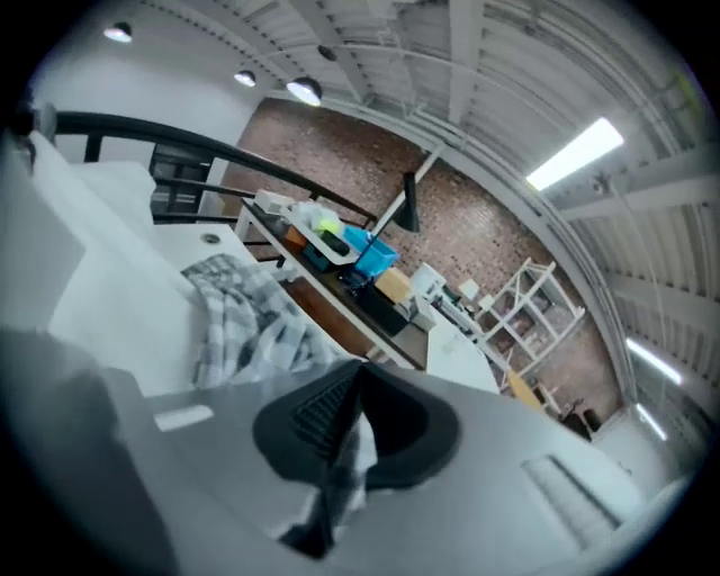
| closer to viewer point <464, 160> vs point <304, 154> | point <464, 160> |
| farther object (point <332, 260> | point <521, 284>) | point <521, 284> |
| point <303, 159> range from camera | 10.2 feet |
